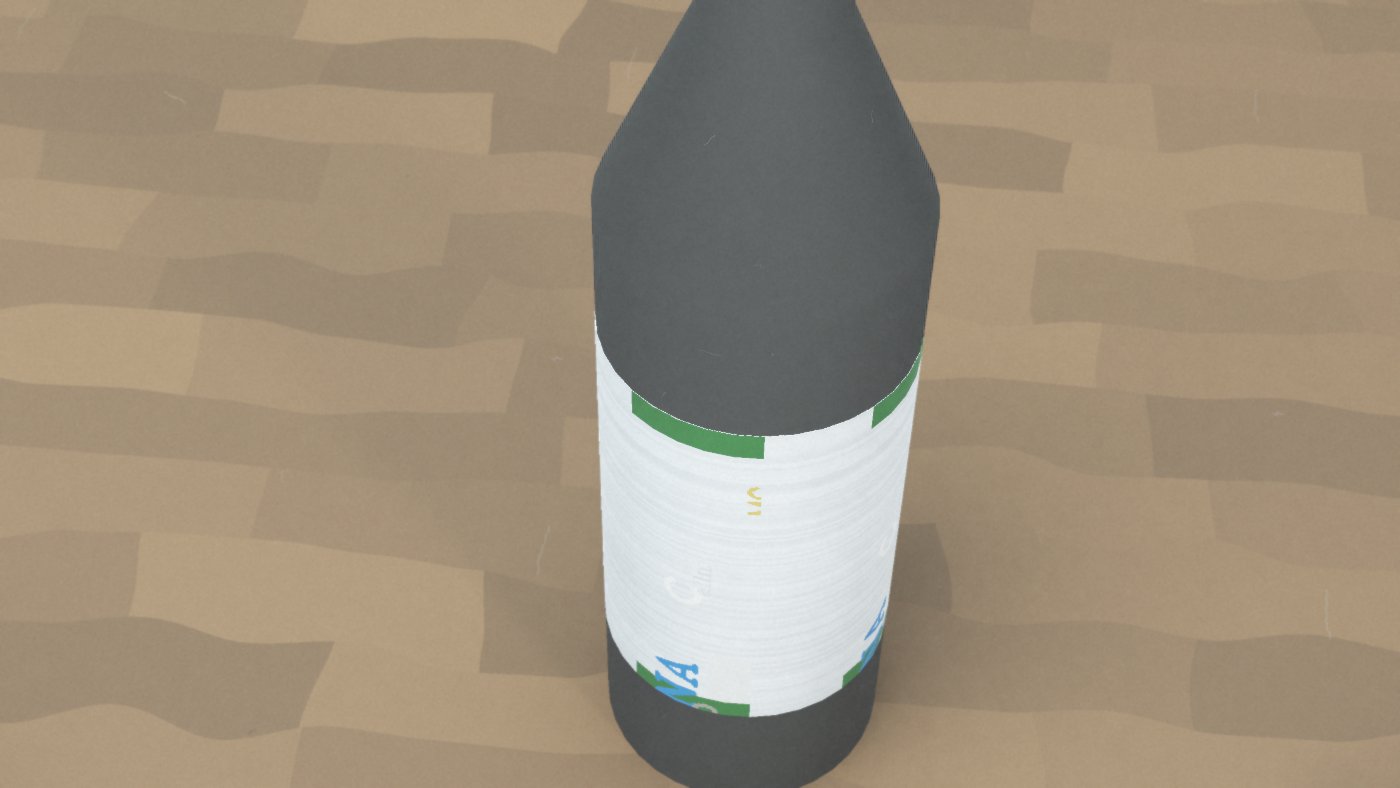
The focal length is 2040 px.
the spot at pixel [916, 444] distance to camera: 25 in
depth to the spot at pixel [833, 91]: 16 in
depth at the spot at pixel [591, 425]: 25 in
